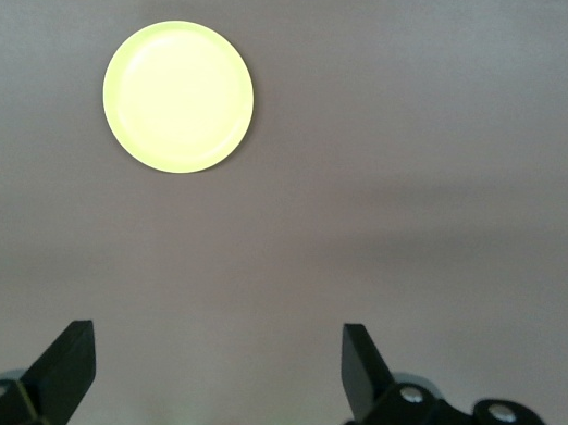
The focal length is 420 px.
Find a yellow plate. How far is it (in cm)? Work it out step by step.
Location: (176, 86)
Edge pixels: (178, 21), (178, 172)
Span in pixels = 172 - 21 = 151 px
Real span ≈ 18.7 cm
Depth = focal length · real span / span in pixels = 420 · 18.7 / 151 = 52.0 cm
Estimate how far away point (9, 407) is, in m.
0.101
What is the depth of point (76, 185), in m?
0.559
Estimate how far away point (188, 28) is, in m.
0.512
